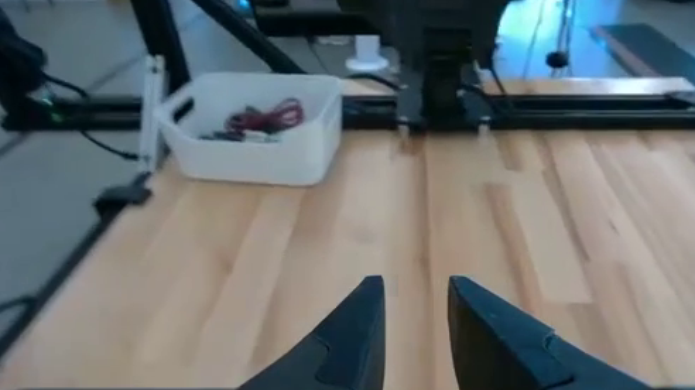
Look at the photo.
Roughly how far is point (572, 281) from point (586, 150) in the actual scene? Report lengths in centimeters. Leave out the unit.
24.0

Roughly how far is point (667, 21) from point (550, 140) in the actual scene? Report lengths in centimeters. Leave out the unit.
401.5

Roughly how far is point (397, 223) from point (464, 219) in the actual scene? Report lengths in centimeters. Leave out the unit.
6.8

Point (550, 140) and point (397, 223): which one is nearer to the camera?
point (397, 223)

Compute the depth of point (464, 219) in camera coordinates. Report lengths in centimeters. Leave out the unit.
45.9

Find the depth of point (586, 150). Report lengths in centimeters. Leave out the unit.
55.1

